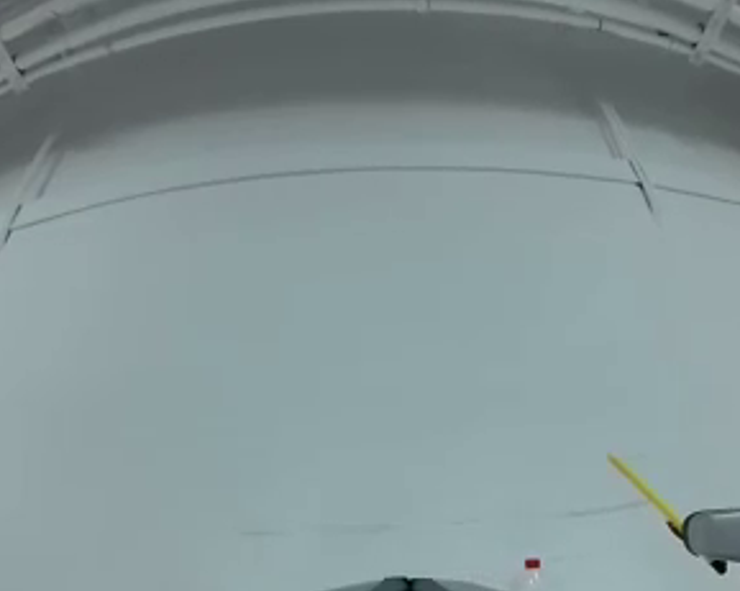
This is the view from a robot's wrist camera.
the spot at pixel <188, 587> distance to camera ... 0.64 m
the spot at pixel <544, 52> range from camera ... 1.82 m
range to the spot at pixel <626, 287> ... 1.01 m
